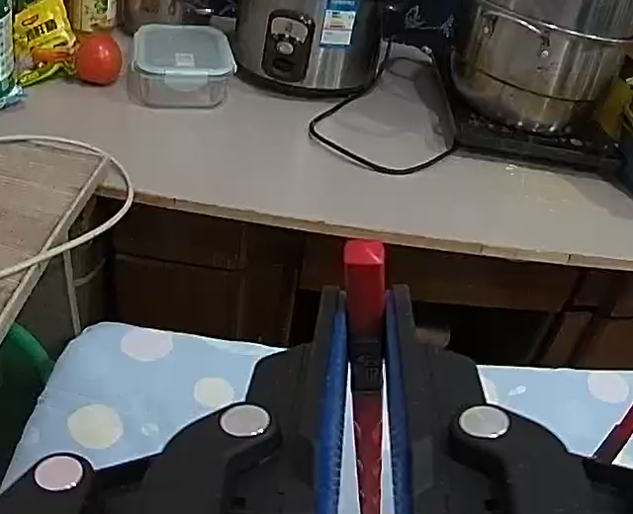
farther item, the surface at (482, 247) vs the surface at (536, 142): the surface at (536, 142)
the surface at (193, 75) depth value: 31.6 inches
camera depth of the surface at (620, 277): 35.2 inches
range to the surface at (503, 422): 3.1 inches
